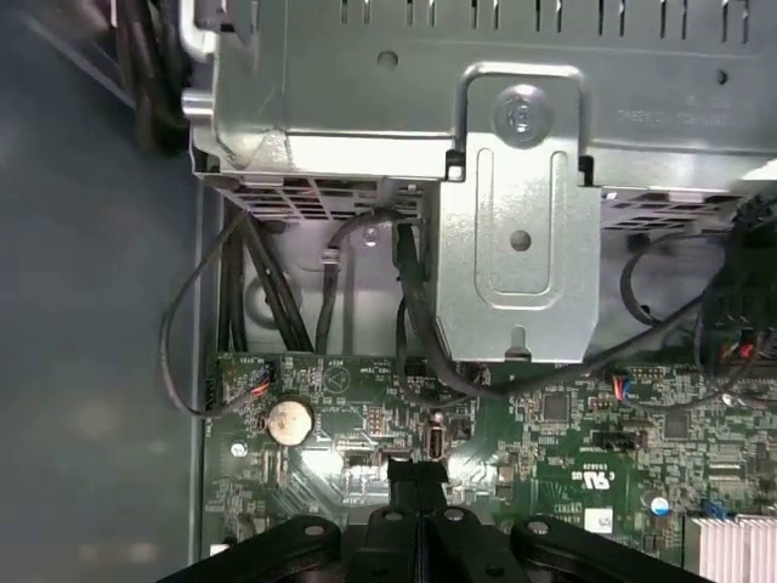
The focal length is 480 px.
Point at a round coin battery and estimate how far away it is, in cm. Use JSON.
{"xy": [289, 420], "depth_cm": 21.6}
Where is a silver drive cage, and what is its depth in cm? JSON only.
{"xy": [522, 182], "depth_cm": 14.2}
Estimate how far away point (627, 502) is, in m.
0.226
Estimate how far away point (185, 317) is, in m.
0.201
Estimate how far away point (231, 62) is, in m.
0.134
